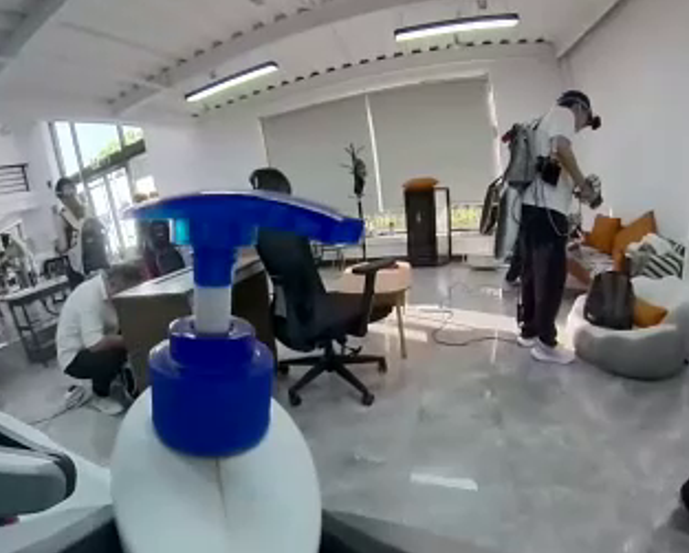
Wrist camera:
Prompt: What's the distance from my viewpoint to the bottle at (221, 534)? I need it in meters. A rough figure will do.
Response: 0.05 meters

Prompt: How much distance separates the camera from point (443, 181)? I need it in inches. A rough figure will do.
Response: 202 inches

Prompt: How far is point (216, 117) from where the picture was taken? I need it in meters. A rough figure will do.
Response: 5.28 meters

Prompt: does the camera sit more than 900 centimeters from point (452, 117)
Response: No

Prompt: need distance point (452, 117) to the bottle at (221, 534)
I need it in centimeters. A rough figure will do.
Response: 565 centimeters

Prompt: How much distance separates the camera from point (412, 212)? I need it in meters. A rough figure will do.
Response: 4.79 meters

